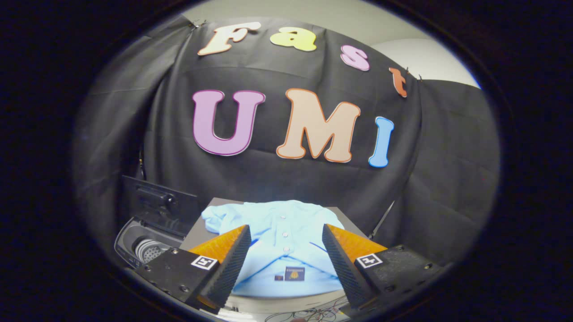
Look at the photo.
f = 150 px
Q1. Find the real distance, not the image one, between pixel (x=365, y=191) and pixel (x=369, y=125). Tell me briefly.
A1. I'd say 37.1 cm.

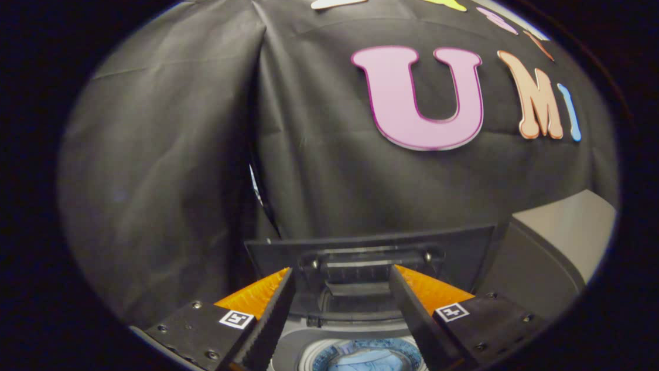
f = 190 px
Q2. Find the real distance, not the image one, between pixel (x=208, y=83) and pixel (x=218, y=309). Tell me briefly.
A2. I'd say 34.7 cm.

